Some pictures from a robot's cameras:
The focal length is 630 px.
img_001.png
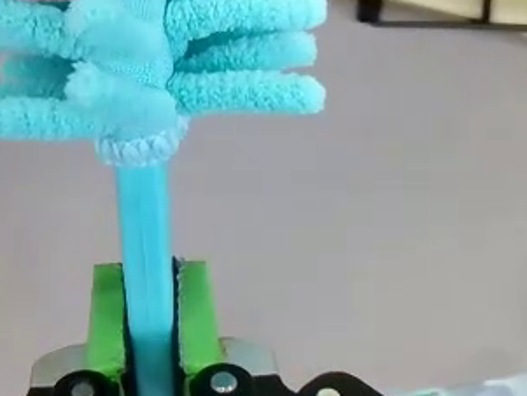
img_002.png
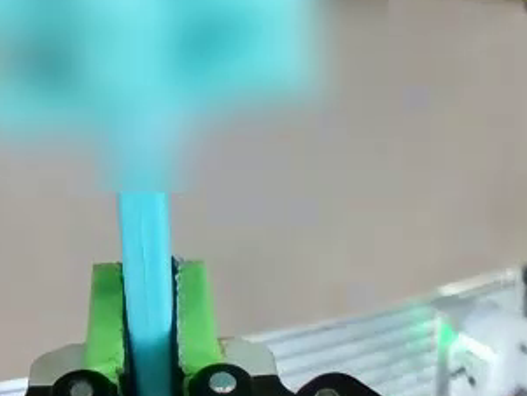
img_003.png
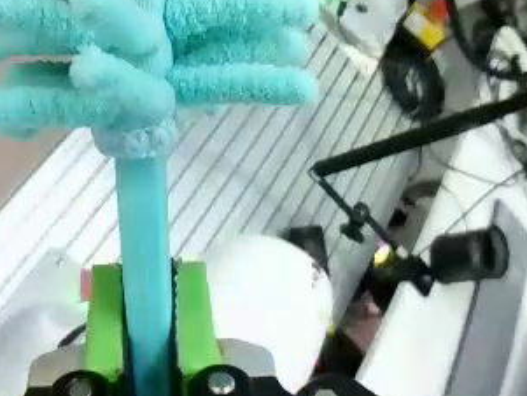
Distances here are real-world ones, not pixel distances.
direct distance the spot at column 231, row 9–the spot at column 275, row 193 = 33.7 inches.
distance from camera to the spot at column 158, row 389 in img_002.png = 4.9 inches.
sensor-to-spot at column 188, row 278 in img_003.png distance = 5.3 inches.
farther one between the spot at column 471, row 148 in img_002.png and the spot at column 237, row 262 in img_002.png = The spot at column 471, row 148 in img_002.png.
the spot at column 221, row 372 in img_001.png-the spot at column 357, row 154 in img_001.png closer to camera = The spot at column 221, row 372 in img_001.png.
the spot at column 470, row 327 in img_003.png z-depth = 41.0 inches.
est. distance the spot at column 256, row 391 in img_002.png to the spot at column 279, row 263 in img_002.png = 24.8 inches.
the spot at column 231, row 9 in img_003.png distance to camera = 4.0 inches.
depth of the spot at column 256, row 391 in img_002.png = 4.4 inches.
